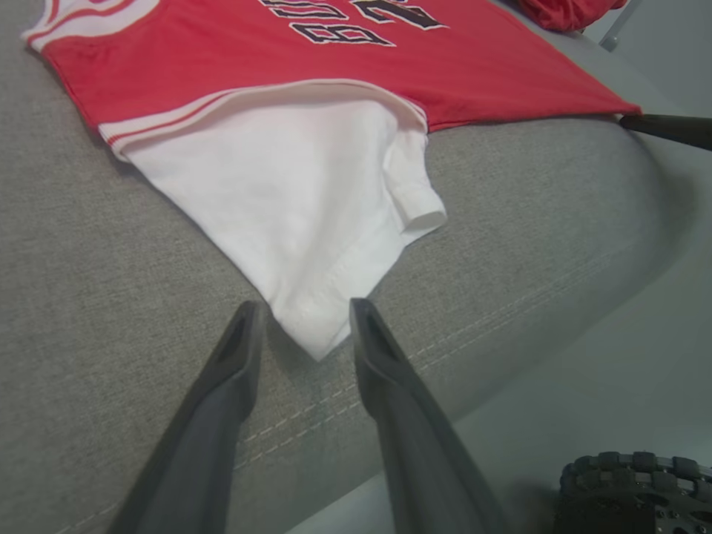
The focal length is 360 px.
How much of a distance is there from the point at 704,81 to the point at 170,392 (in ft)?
4.93

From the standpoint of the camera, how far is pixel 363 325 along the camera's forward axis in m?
0.10

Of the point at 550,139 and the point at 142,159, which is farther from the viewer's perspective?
the point at 550,139

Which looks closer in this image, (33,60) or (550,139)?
(33,60)

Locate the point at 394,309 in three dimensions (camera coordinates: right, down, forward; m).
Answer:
(0.016, 0.019, 0.161)

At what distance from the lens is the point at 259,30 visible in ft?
0.68

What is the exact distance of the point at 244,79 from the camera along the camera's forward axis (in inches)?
7.07

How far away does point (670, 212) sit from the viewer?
0.32m

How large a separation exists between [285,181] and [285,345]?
0.07 metres

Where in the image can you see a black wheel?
[669, 493]

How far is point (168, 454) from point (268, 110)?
0.16 meters

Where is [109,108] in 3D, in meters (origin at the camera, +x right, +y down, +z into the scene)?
(-0.100, -0.065, 0.138)

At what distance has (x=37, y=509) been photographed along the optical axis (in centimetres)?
8.2

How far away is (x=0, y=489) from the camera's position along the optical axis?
0.08 meters

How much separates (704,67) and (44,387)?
5.056 ft

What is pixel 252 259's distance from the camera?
0.14m

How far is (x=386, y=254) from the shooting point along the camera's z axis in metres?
0.17

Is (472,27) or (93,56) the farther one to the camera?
(472,27)
